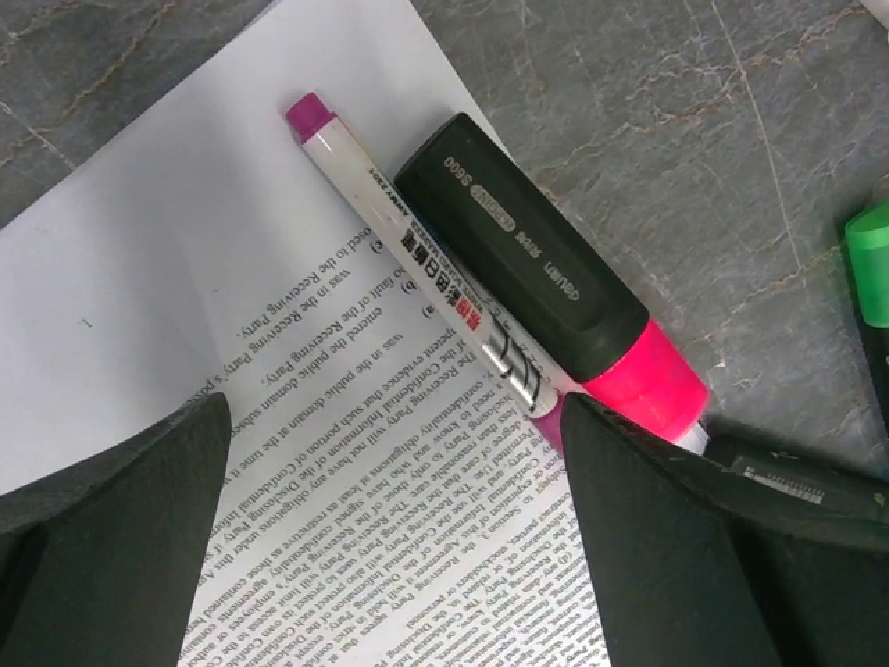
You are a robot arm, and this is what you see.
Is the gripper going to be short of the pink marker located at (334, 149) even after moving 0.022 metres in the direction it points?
Yes.
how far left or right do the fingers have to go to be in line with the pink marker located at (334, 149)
Around 0.014 metres left.
